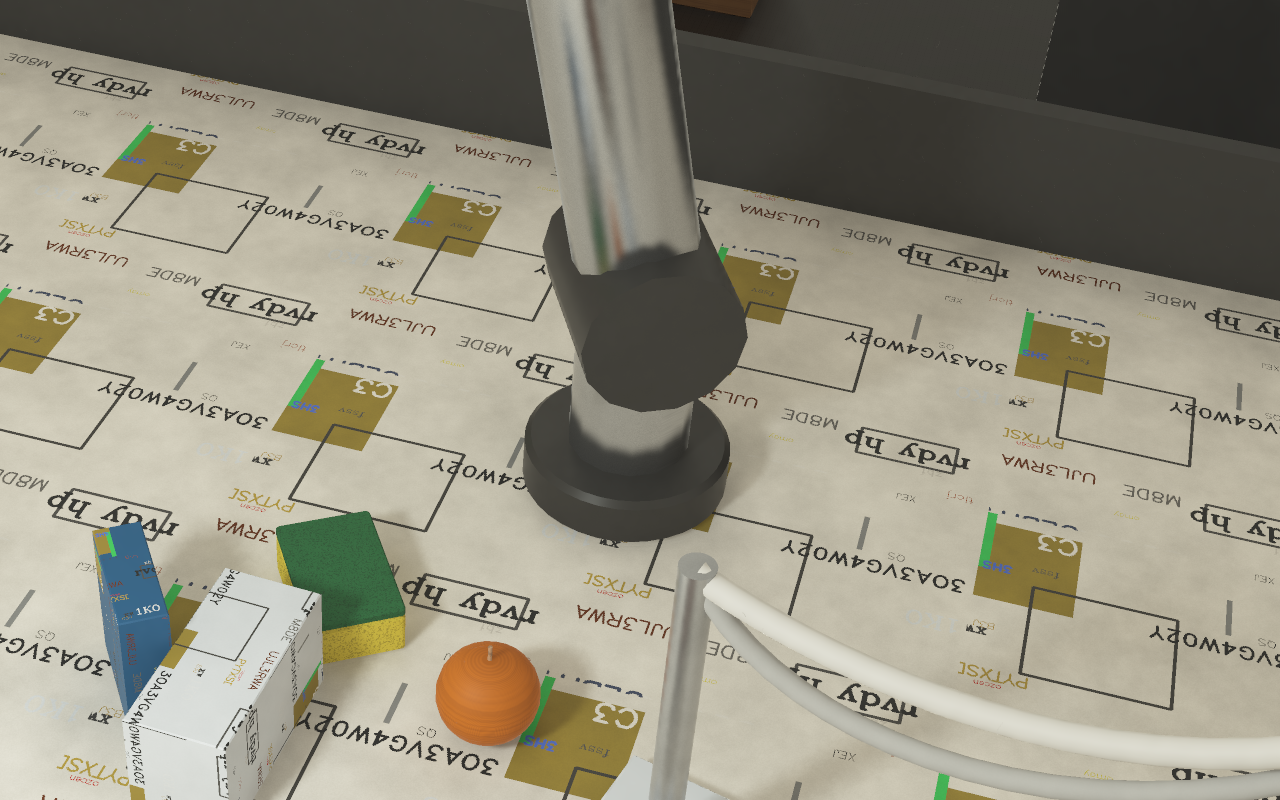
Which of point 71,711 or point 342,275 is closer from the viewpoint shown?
point 71,711

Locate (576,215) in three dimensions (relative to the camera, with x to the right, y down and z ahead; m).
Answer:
(-0.037, -0.107, 1.204)

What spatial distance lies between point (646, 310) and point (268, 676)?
30.3cm

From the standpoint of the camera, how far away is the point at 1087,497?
139.1 centimetres

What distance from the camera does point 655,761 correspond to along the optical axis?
1066mm

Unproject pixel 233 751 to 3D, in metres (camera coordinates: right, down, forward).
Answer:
(-0.213, 0.184, 1.083)

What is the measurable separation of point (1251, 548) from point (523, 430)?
0.49 meters

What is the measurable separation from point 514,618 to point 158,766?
0.822 feet

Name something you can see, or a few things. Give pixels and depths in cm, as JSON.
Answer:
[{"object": "box", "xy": [226, 693], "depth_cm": 110.0}]

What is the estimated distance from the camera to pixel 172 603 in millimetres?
1246

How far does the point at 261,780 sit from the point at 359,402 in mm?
339

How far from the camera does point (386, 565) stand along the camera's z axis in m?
1.24

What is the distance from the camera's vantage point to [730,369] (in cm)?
125.7

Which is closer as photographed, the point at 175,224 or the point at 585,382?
the point at 585,382

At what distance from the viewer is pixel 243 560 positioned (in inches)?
50.38

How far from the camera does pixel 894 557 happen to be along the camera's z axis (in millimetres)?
1329

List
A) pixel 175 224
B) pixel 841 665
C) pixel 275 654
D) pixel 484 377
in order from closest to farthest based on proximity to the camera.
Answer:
pixel 841 665 < pixel 275 654 < pixel 484 377 < pixel 175 224

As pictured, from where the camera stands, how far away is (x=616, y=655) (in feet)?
4.08
